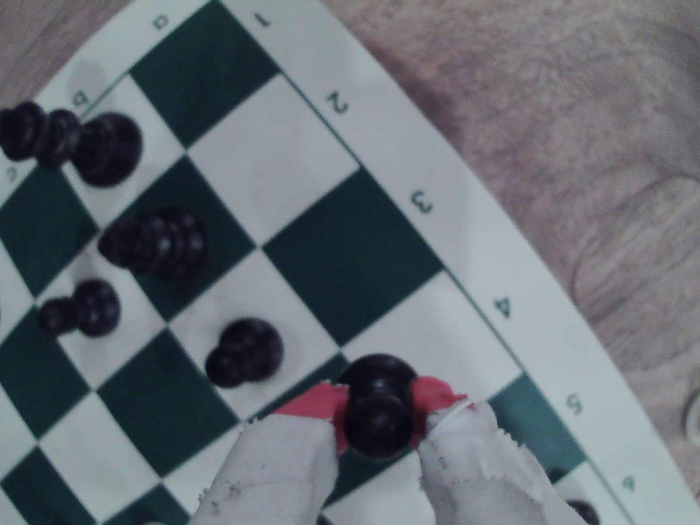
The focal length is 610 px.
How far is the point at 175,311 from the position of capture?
171 mm

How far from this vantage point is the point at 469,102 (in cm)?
16.2

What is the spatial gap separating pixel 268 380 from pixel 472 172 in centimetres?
8.2

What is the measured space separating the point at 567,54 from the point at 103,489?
0.204m

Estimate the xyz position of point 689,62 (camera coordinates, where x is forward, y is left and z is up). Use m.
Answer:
(0.153, -0.109, 0.065)

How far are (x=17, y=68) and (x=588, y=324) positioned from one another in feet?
0.697

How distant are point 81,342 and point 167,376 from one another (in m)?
0.033

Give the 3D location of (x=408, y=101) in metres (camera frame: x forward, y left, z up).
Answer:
(0.163, -0.016, 0.045)

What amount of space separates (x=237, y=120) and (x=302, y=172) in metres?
0.025

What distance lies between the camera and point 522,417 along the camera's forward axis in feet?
0.528

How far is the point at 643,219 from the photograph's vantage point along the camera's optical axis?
0.156 meters

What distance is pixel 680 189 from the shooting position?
0.155m

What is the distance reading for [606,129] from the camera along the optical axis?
0.516 ft

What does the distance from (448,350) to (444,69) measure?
79 mm

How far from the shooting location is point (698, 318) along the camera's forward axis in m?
0.155

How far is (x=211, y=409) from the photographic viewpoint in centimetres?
17.0

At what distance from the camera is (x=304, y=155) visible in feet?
0.546

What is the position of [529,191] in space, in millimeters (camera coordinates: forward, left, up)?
(160, -50, 20)
